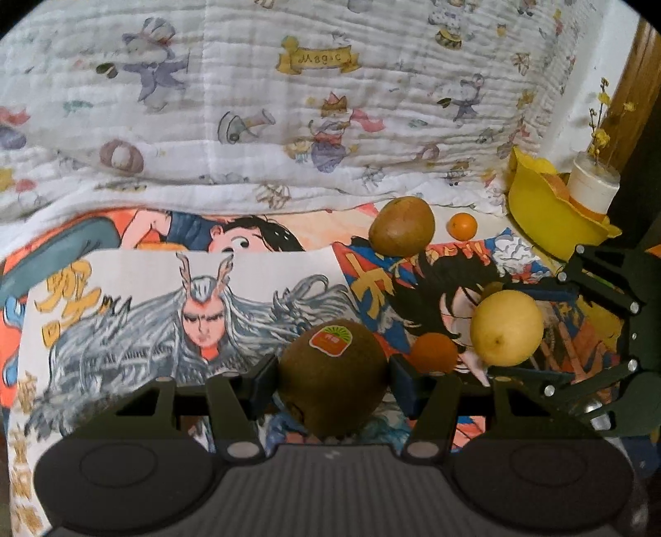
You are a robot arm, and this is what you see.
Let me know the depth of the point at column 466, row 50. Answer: 22.1 cm.
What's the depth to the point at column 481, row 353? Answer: 18.5 cm.
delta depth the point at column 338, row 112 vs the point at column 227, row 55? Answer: 7.5 cm.
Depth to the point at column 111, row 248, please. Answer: 18.4 cm.
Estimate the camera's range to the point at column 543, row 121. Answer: 36.4 cm.
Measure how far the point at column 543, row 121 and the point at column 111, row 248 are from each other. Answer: 59.8 cm.
